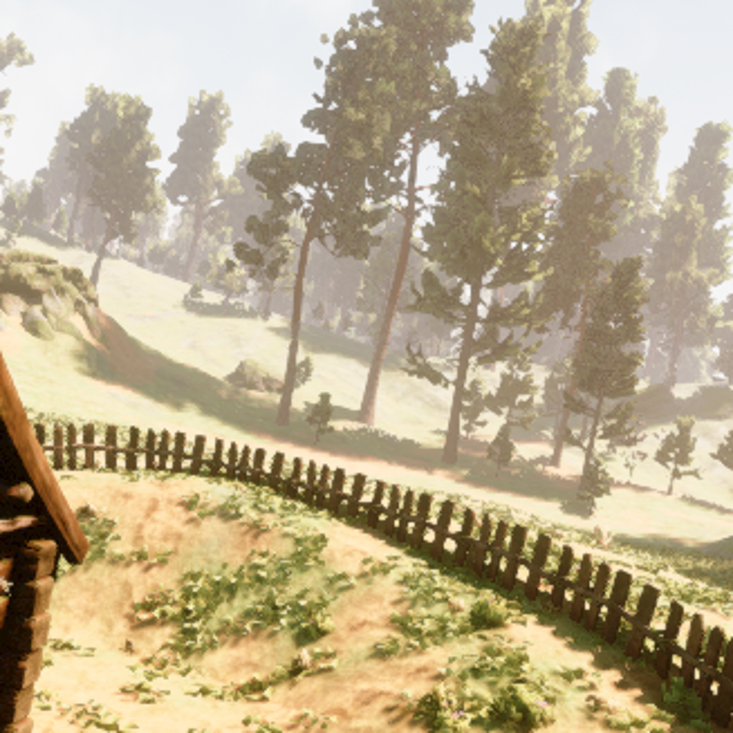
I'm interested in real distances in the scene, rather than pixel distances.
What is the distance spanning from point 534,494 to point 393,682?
123 feet

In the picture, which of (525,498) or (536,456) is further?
(536,456)

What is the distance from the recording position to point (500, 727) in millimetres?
10281

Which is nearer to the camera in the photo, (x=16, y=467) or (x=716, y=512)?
(x=16, y=467)

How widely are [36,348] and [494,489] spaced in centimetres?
3180

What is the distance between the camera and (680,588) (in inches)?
618

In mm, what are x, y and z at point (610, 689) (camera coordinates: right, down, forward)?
(3778, 5062, 11100)

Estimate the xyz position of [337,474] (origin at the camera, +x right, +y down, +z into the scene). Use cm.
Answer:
(-79, 276, 1792)

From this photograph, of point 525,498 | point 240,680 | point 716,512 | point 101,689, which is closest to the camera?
point 101,689

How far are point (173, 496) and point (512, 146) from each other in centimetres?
4421

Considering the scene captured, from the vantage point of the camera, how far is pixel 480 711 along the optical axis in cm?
1051

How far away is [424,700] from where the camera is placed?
36.1 feet

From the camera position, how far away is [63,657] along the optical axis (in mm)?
12537

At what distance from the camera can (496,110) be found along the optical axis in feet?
187

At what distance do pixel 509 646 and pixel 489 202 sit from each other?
45.9 m

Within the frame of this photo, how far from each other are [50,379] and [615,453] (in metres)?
50.7

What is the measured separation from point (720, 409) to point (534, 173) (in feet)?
131

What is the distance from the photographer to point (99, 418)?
125ft

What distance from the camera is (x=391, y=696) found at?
1134 cm

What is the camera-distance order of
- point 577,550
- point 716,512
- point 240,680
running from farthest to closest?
1. point 716,512
2. point 577,550
3. point 240,680

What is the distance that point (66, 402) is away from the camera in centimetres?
3901

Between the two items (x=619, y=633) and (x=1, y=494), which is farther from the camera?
(x=619, y=633)

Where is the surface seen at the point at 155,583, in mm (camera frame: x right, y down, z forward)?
(-4638, 4775, 15080)
